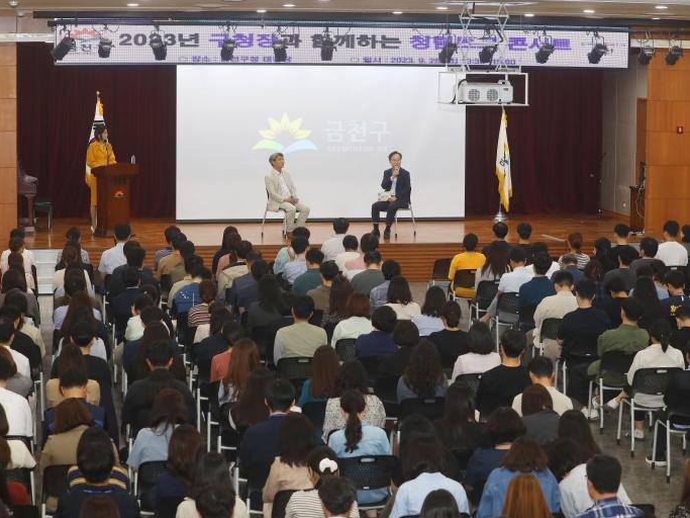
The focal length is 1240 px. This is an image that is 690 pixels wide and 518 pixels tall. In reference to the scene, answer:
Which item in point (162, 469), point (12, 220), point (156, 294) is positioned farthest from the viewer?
point (12, 220)

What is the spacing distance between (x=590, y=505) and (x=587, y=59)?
10.9m

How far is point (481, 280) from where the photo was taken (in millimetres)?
11819

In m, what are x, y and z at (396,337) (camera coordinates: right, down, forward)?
(0.35, 0.54, 8.52)

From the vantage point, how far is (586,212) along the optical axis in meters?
20.6

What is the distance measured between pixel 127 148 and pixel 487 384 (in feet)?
41.7

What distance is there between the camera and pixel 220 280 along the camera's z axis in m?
11.7

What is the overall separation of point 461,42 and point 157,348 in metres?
8.71

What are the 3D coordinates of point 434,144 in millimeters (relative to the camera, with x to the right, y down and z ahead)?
(1363, -1739, 18782)

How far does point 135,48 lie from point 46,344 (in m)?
4.34

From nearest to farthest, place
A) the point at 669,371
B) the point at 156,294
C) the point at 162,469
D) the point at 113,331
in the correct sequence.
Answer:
the point at 162,469
the point at 669,371
the point at 156,294
the point at 113,331

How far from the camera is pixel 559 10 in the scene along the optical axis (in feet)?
47.7

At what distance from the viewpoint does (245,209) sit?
60.5 ft

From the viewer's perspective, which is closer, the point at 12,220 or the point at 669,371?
the point at 669,371

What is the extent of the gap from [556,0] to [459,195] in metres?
6.22

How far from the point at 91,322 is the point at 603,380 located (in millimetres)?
3665

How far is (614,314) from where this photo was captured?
1025cm

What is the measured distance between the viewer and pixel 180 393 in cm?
684

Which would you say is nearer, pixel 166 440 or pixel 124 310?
pixel 166 440

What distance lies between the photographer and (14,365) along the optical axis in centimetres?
734

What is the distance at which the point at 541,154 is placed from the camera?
20575 mm

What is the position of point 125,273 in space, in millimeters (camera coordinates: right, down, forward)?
(-1830, 123, 10404)

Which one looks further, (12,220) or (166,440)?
(12,220)
